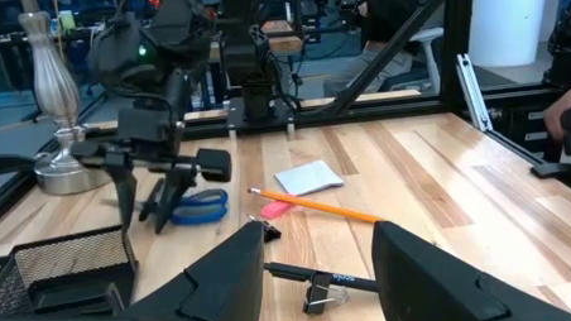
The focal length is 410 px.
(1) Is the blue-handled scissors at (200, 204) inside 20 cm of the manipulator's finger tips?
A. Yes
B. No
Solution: B. No
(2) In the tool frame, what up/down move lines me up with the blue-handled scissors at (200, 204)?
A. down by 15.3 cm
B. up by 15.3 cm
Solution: A. down by 15.3 cm
